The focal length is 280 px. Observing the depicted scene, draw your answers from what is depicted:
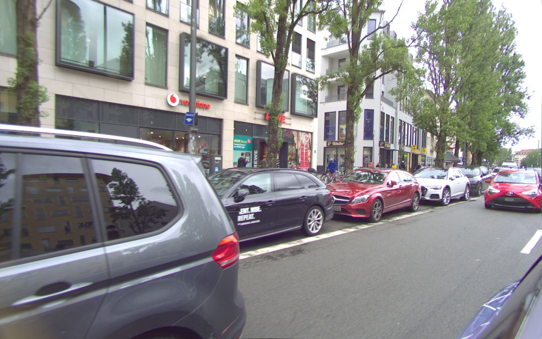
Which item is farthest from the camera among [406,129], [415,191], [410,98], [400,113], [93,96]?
[406,129]

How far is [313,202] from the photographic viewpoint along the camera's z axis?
236 inches

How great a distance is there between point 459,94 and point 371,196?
1278 inches

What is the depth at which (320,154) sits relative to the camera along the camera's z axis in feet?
120

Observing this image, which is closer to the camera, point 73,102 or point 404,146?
point 73,102

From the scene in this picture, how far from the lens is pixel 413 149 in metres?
45.2

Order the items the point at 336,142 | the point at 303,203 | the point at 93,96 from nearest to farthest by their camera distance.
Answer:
the point at 303,203, the point at 93,96, the point at 336,142

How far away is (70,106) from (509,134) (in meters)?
63.1

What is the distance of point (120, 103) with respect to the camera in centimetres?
1399

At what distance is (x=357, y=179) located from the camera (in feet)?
32.7

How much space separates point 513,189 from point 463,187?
2.46 metres

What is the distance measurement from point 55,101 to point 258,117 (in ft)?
38.4

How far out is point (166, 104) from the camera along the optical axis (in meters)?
15.5

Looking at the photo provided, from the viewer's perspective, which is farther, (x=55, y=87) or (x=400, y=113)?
(x=400, y=113)

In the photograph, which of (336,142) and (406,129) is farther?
(406,129)

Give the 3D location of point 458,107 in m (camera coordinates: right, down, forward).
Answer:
(20.25, -6.01, 29.70)

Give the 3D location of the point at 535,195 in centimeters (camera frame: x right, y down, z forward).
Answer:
(918, 97, 960)

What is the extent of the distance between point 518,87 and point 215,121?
57.5 metres

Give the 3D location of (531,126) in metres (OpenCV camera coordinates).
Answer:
(43.07, -6.24, 45.66)

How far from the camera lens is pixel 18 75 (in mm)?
6799

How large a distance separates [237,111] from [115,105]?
744 cm

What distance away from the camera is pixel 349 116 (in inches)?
644

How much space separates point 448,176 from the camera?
466 inches
